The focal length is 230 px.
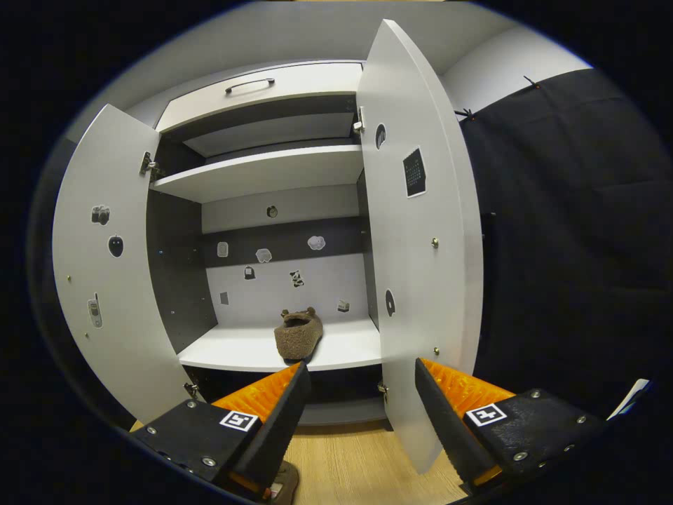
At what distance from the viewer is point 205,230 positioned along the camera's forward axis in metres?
0.655

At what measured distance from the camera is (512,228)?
76.7 centimetres

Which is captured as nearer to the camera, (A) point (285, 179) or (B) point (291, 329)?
(B) point (291, 329)

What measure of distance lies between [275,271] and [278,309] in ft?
0.455

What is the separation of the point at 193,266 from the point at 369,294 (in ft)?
1.803

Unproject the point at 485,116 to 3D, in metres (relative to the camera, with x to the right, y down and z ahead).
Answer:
(0.764, -0.839, 0.774)

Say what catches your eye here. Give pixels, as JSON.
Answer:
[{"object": "handle", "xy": [270, 81]}]

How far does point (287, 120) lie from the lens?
49.2 centimetres

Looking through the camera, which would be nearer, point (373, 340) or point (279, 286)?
point (373, 340)

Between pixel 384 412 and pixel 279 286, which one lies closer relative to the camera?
pixel 384 412

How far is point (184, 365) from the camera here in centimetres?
39.6

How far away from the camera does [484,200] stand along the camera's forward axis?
91.8cm

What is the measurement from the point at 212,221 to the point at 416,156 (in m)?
0.691

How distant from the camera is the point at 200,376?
44.7 cm

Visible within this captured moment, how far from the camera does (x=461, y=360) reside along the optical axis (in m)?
0.122

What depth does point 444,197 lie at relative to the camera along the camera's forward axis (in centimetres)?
13.3

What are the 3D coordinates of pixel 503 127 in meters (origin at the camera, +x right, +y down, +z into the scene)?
(0.786, -0.708, 0.684)

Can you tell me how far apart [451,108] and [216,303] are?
0.804 m
